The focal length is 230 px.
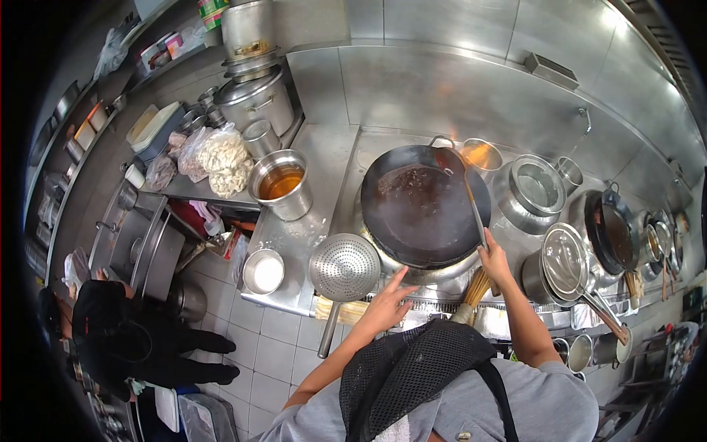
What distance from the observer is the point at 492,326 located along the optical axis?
1.902 ft

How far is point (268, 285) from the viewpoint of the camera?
2.291 feet

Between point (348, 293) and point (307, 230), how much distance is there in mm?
284

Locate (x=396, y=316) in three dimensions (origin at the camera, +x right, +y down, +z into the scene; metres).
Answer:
(0.051, 0.228, 0.487)

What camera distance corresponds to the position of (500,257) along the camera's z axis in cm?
50.2

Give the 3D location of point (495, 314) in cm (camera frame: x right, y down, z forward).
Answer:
(38.3, 30.8, 59.7)

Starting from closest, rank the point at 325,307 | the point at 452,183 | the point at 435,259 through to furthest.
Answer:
the point at 435,259 → the point at 325,307 → the point at 452,183

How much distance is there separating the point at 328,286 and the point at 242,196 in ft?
1.779

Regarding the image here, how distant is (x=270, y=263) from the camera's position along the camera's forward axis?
2.335 feet

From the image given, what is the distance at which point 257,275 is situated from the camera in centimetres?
72.2

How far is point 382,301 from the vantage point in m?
0.493

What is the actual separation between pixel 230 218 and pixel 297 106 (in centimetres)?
100.7

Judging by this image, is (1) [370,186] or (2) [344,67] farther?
(2) [344,67]

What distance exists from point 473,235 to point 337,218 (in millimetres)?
536

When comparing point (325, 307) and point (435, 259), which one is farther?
point (325, 307)

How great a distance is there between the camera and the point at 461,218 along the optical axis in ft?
2.414

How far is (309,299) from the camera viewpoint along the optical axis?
0.722 metres

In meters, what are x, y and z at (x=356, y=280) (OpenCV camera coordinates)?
(-0.061, 0.224, 0.782)

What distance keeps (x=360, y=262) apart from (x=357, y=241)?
78mm

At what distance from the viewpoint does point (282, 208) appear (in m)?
0.789

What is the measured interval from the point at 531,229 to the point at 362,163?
0.828m

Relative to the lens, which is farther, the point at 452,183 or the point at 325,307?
the point at 452,183

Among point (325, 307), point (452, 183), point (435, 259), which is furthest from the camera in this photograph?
point (452, 183)
